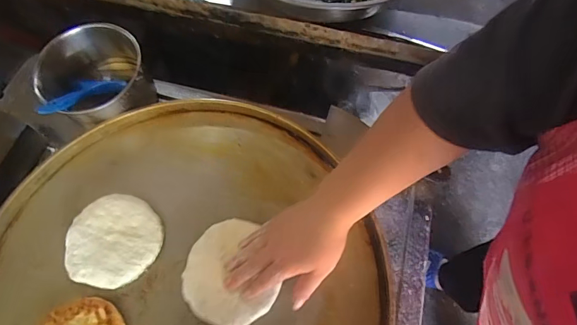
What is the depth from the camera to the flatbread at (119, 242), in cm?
54.2
